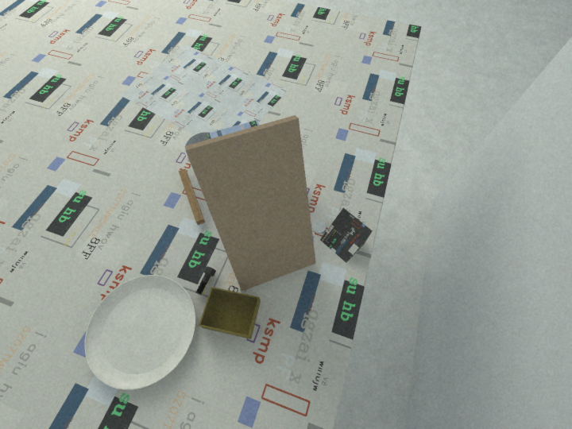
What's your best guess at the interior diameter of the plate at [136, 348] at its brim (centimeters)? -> 14.6
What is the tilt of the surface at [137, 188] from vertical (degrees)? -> 90
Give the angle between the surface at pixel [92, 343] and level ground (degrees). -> 30
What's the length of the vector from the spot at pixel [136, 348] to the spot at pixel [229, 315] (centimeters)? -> 13.0
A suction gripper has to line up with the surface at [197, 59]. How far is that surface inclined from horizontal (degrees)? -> 0
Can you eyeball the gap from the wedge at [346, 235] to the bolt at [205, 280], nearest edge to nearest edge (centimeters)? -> 17.0
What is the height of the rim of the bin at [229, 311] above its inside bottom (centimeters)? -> 2.4
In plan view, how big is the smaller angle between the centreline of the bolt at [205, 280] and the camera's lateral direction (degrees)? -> 69
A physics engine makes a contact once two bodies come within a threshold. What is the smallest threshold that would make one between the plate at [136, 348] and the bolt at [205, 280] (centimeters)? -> 1.0
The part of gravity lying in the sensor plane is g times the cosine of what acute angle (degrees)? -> 62
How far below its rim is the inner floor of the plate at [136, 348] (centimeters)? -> 1.0
